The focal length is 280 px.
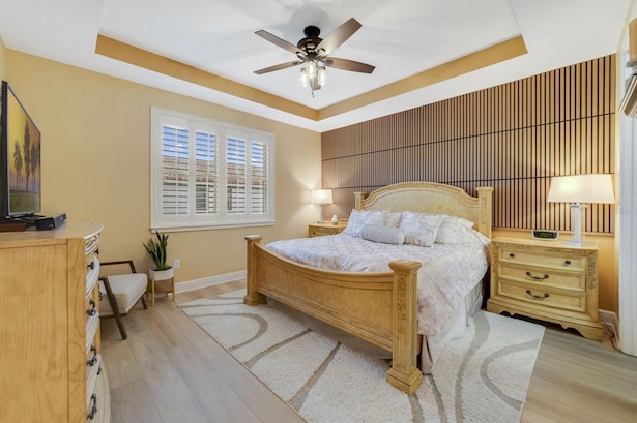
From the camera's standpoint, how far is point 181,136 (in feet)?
12.7

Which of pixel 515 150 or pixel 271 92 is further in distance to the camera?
pixel 271 92

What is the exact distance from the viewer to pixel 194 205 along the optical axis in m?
4.03

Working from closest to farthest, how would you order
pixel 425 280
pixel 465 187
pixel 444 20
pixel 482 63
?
pixel 425 280 → pixel 444 20 → pixel 482 63 → pixel 465 187

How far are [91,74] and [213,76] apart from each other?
1.33 meters

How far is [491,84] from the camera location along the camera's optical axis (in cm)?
345

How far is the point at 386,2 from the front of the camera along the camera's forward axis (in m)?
2.35

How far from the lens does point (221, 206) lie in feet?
14.2

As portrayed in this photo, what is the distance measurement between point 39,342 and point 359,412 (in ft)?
5.25

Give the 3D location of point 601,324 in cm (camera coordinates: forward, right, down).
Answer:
(255, 263, 105)

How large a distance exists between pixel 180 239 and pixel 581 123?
502 centimetres

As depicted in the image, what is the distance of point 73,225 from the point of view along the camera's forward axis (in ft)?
5.07

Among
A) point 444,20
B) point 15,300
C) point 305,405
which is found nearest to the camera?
point 15,300

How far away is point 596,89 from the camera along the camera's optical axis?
282 centimetres

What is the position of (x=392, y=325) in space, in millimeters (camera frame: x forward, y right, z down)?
(1956, 522, 811)

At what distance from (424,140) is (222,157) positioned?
313 cm

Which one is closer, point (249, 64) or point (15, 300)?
point (15, 300)

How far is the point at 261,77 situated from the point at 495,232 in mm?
3734

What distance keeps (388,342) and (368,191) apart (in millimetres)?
3279

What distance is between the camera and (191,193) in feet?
13.1

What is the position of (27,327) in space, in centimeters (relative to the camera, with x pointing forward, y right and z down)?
(103, -108, 43)

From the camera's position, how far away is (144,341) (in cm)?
249

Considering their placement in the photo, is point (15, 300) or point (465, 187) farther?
point (465, 187)
